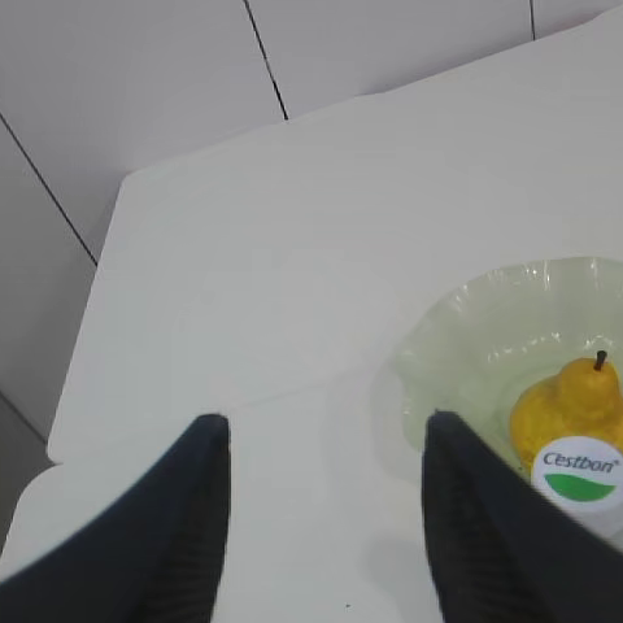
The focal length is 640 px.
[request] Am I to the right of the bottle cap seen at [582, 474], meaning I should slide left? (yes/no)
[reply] No
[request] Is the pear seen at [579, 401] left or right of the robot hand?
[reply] right
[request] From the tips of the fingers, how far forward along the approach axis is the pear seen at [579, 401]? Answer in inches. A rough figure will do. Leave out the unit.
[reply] 8
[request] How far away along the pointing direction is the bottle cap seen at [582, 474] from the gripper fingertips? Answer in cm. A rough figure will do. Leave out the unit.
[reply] 8
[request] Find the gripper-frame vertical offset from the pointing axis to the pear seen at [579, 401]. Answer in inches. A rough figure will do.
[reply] down: 5
